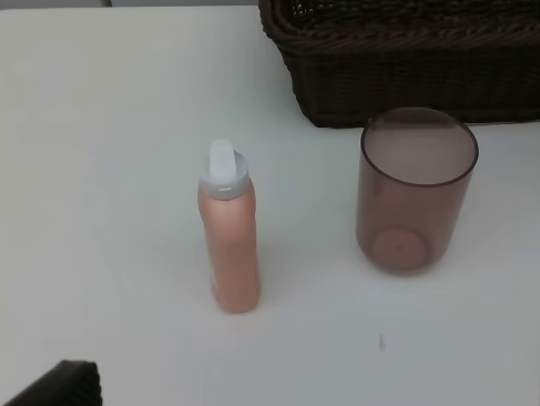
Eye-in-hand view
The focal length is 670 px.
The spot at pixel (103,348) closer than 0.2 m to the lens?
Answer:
Nope
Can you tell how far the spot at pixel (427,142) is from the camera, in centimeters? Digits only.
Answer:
42.8
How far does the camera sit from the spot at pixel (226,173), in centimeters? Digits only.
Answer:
37.1
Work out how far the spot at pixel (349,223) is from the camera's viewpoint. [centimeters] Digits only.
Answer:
48.9
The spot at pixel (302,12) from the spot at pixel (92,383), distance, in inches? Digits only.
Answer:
22.4
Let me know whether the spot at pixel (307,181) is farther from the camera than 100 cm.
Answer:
Nope
